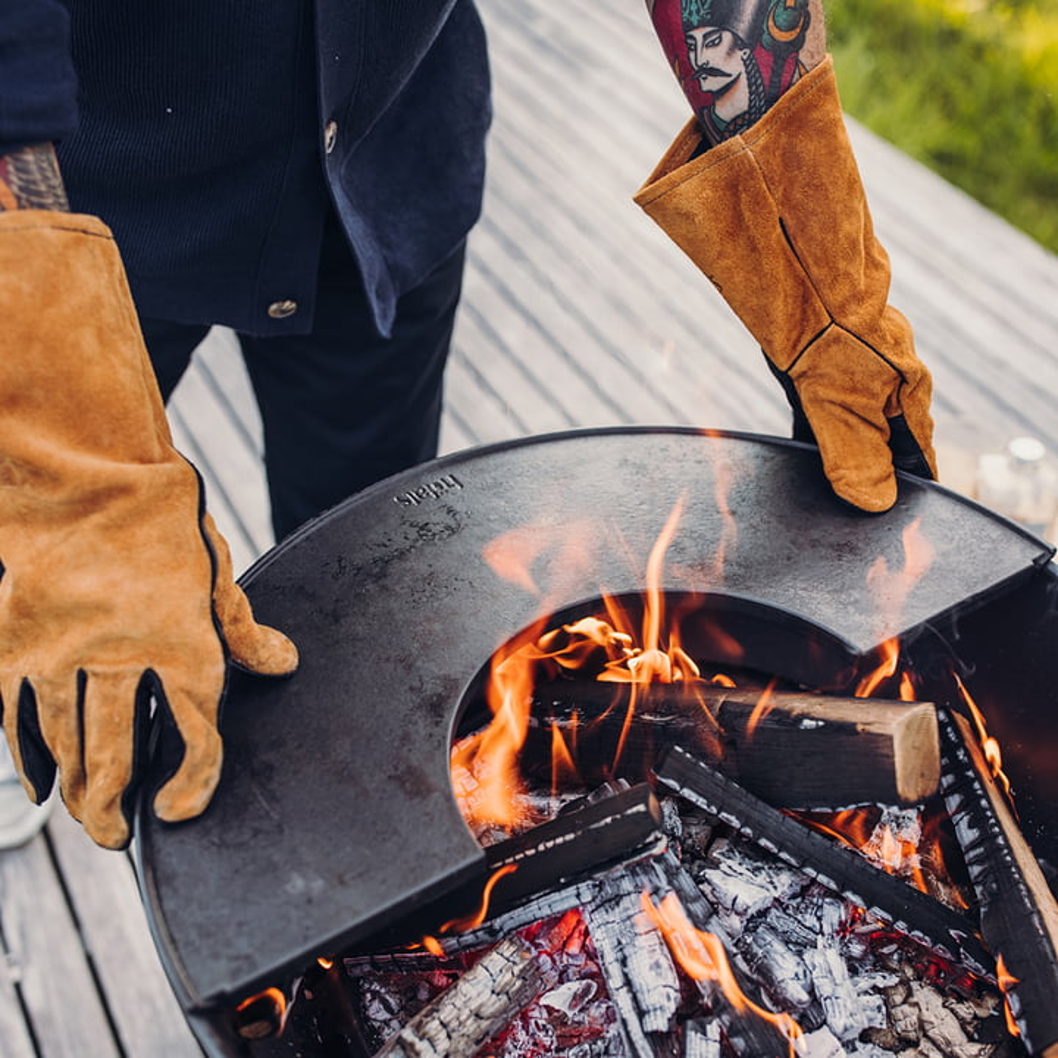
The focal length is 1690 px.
(1) what is distance of the leather glove @ (807, 282) to the camera
a) 296 cm
b) 127 cm
c) 194 cm
d) 83 cm
Solution: b
(2) Can you tell me which is farther away, the burning log @ (753, 738) or the spot at (78, 603)?
a) the spot at (78, 603)
b) the burning log @ (753, 738)
Solution: b
(3) Can you estimate how far the burning log @ (753, 738) is from the spot at (58, 478)?
a) 53 cm
b) 15 cm
c) 28 cm
d) 100 cm
Solution: a
